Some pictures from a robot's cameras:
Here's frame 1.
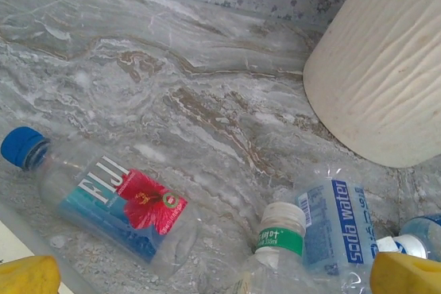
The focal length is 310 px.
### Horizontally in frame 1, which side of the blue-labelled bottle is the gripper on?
right

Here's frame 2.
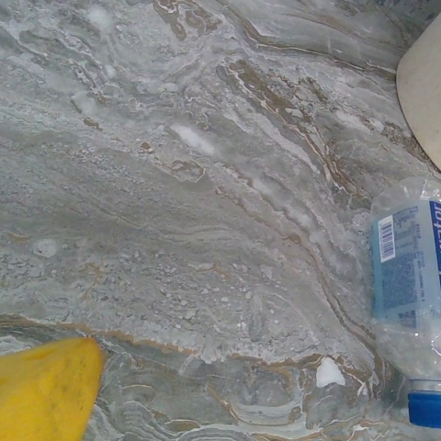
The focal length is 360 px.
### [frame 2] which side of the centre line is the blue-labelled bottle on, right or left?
right

